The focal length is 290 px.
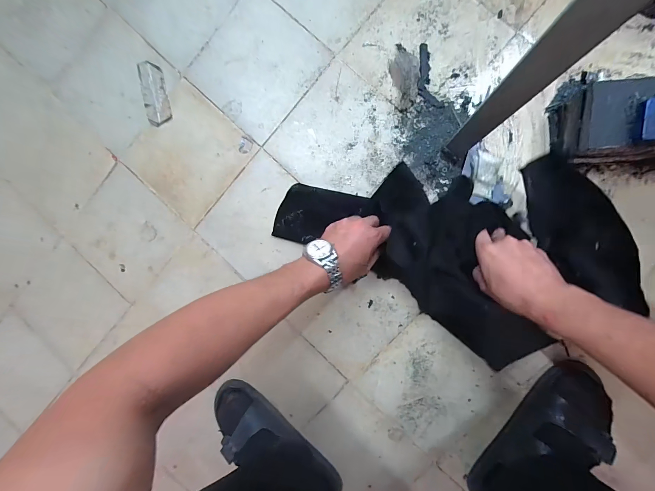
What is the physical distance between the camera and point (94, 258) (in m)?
0.58

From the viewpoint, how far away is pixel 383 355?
52.0cm

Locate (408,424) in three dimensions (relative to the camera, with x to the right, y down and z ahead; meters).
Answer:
(0.144, 0.317, 0.521)

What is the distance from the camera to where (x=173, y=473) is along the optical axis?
0.58 meters

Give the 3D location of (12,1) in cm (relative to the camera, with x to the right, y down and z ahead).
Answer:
(-58.9, -45.5, 54.9)

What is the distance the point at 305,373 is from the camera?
0.54 m

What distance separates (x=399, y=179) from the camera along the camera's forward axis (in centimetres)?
46.9

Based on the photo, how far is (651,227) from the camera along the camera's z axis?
0.45 meters

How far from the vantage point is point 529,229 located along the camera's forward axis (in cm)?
47.3

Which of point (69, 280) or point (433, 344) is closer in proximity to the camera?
point (433, 344)

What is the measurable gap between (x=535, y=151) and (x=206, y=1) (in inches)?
24.08

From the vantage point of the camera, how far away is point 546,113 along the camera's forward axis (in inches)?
18.15

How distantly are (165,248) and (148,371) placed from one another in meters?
0.39

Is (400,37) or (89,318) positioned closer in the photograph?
(400,37)

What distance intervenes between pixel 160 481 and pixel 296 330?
0.40 metres

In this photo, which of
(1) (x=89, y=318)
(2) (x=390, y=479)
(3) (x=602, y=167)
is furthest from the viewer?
(1) (x=89, y=318)

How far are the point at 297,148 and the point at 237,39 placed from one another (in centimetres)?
21.5

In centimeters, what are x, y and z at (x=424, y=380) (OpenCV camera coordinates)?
(17.0, 23.7, 51.3)

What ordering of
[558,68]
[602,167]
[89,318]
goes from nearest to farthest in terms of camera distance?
[558,68] → [602,167] → [89,318]

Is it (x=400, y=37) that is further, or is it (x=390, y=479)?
(x=390, y=479)

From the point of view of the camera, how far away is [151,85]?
21.42 inches

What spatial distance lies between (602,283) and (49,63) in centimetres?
97.8
